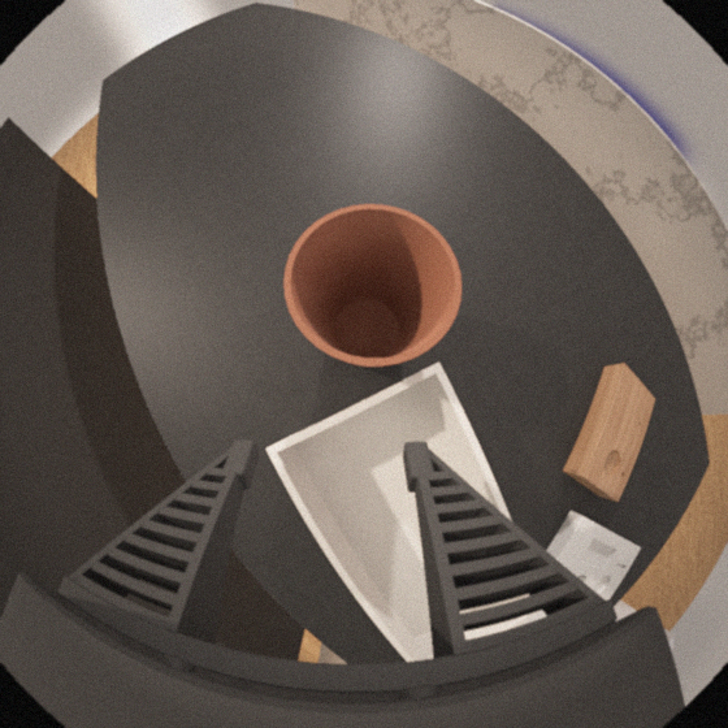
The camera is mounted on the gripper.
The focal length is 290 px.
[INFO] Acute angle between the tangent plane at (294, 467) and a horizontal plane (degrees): 90°
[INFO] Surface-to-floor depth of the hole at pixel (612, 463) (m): 0.006 m
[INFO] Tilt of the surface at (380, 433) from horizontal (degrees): 0°
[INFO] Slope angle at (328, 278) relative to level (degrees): 83°
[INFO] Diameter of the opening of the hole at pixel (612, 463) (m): 0.025 m
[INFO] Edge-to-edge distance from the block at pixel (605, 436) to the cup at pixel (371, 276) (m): 0.184 m
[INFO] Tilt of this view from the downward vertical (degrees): 7°
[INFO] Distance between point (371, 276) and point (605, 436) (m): 0.236 m
